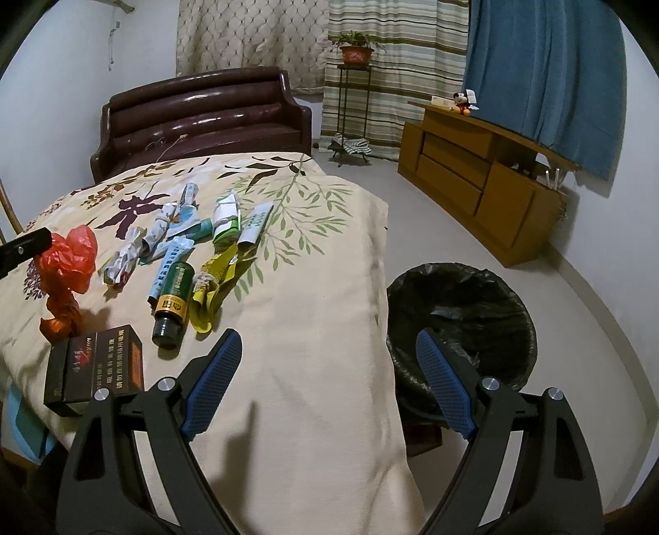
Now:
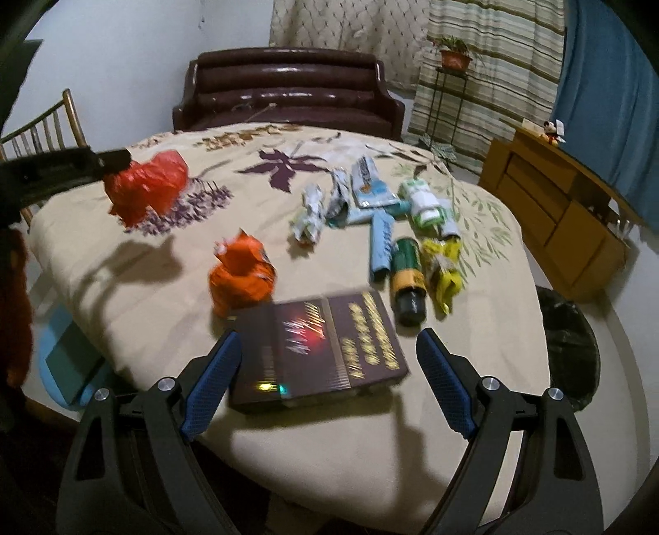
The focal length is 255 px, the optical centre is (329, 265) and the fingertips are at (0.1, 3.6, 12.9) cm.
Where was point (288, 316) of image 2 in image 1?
[76, 347]
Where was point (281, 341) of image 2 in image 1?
[70, 364]
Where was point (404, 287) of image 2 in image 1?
[156, 313]
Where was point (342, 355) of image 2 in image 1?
[95, 375]
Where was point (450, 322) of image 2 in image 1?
[208, 340]
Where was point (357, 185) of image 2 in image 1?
[173, 216]
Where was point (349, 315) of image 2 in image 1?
[106, 346]
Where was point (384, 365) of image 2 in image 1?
[115, 384]
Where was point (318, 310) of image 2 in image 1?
[91, 342]
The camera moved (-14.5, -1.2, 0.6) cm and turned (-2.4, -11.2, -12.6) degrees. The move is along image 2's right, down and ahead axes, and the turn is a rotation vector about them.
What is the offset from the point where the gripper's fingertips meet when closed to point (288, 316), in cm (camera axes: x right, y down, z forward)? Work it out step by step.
Match in image 1: (76, 347)
Lens distortion: too large to triangulate
Estimated depth ≈ 13.4 cm
Right of the camera = (x - centre x) × depth / focal length = (288 - 329) × 13.4 / 255 = -2.2 cm
Down from the camera = (y - centre y) × depth / focal length = (316 - 265) × 13.4 / 255 = 2.7 cm
From the fingertips = (right, down, depth) - fingertips = (-2.2, 2.7, 13.4) - (0.1, 3.6, 12.9) = (-2.3, -0.9, 0.5) cm
Would closing now pinch that exact spot? maybe
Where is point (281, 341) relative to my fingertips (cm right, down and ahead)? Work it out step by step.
Match in image 1: (70, 364)
Lens distortion: too large to triangulate
Estimated depth ≈ 12.2 cm
Right of the camera ≈ -2.4 cm
Down from the camera ≈ 3.8 cm
From the fingertips = (right, down, depth) - fingertips = (-2.4, 3.8, 12.2) - (0.1, 3.6, 12.9) = (-2.5, 0.2, -0.7) cm
Would closing now pinch that exact spot? maybe
